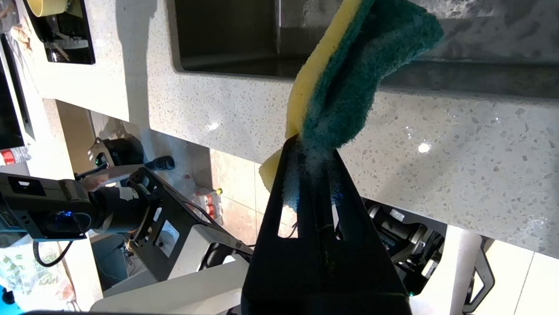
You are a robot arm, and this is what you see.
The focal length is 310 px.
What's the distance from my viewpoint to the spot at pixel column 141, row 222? Depth: 59.0 cm.
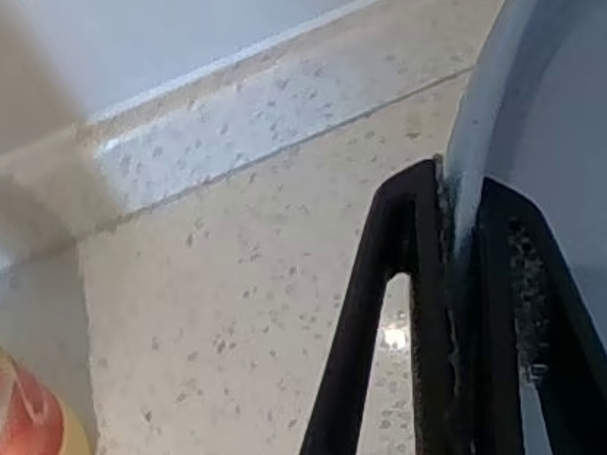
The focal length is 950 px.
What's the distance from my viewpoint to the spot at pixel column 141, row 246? Depth: 42.7 cm.
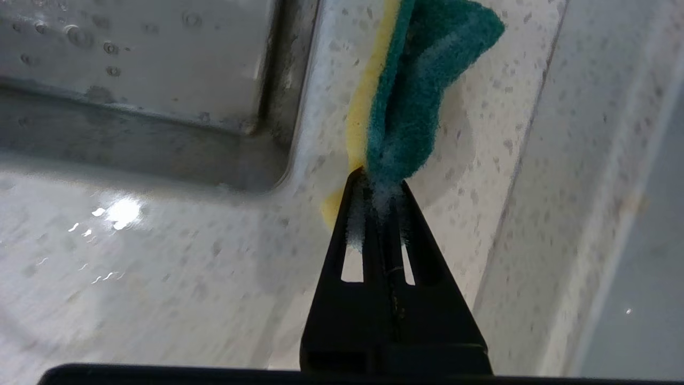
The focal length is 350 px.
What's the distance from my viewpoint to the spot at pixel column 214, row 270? Depth: 13.5 cm.
